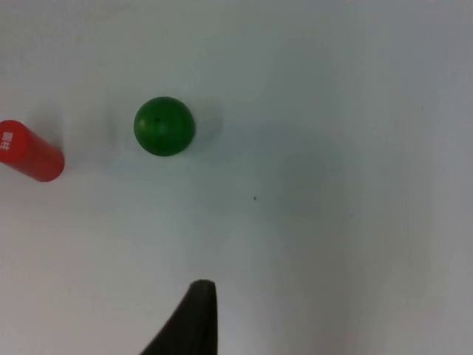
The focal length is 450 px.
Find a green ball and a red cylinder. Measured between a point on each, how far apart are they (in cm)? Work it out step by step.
Green ball: at (165, 123), depth ≈ 31.2 cm
Red cylinder: at (25, 151), depth ≈ 29.2 cm
Gap across the image ≈ 8.9 cm
Depth gap = 31.2 - 29.2 = 2.0 cm
Straight-line distance = sqrt(gap across the image^2 + depth gap^2) = sqrt(8.9^2 + 2.0^2) = 9.1 cm
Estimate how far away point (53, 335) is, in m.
0.326
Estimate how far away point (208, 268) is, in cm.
33.1
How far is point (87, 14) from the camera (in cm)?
37.3
